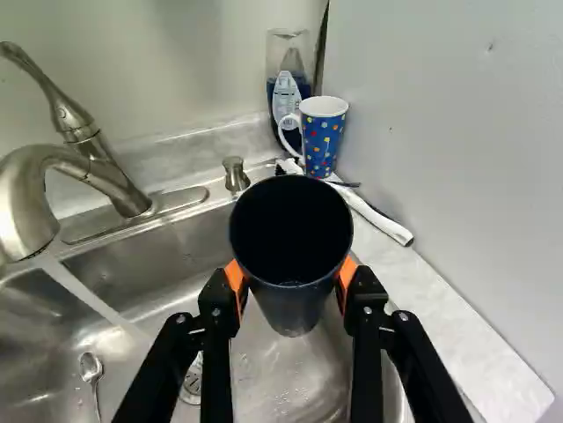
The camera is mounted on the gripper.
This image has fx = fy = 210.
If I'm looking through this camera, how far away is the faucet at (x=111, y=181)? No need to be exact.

31 cm

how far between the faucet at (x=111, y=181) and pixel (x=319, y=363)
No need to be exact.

48 cm

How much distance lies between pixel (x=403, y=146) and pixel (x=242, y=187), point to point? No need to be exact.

30 cm

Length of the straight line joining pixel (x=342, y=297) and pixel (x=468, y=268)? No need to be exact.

24 cm

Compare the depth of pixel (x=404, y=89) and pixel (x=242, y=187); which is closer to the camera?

pixel (x=404, y=89)

